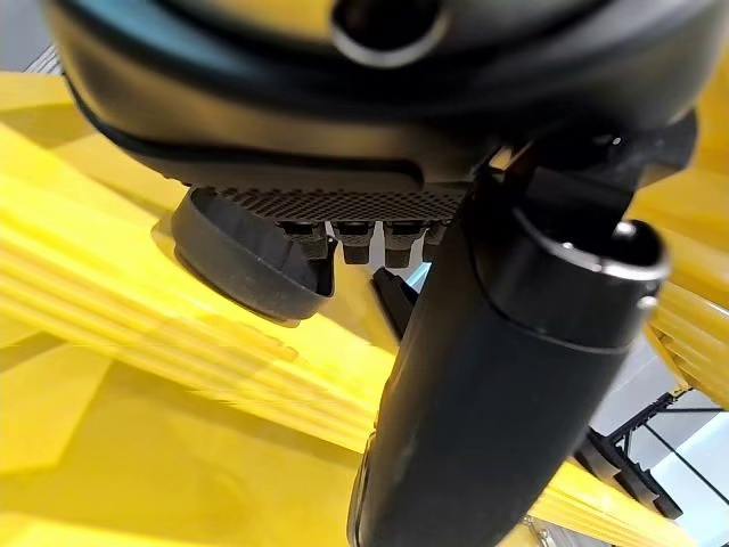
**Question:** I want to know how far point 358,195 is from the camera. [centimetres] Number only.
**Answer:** 7.6

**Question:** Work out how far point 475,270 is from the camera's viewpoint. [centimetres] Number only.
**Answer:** 6.2

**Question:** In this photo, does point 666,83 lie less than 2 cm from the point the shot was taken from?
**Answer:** Nope

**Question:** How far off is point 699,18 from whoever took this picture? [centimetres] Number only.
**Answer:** 4.2

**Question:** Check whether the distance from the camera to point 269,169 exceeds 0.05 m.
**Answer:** Yep

